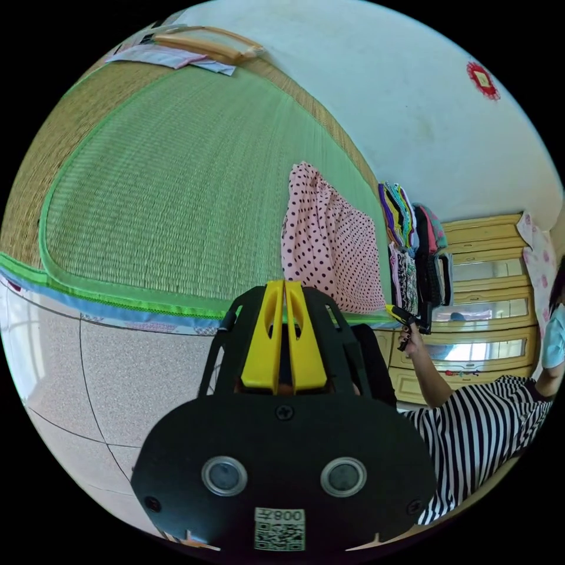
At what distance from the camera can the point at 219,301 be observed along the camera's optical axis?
248mm

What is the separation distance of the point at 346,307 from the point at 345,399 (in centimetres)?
44.3

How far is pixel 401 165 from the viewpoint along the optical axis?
36.13 inches

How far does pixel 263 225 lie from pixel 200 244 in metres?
0.142

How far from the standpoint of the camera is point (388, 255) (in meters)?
1.031

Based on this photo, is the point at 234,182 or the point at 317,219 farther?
the point at 317,219

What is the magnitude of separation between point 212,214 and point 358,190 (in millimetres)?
809

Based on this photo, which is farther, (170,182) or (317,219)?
(317,219)

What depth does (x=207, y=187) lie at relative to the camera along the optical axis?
246mm

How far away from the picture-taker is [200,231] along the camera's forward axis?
238 millimetres

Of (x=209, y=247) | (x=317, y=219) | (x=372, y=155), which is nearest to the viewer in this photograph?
(x=209, y=247)

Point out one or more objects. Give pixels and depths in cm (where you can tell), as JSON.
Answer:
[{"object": "pink polka dot dress", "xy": [332, 248]}, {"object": "green woven mat", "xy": [165, 194], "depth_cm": 19.5}]

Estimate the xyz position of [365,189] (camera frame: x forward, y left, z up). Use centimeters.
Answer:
(84.4, -50.3, 60.8)

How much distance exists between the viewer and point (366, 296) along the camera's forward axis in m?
0.578

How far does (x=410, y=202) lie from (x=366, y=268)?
4.702ft

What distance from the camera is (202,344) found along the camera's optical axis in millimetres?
860

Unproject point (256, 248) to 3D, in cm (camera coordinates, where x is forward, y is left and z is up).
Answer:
(30.9, 5.3, 7.6)

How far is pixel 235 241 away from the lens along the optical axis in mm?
280
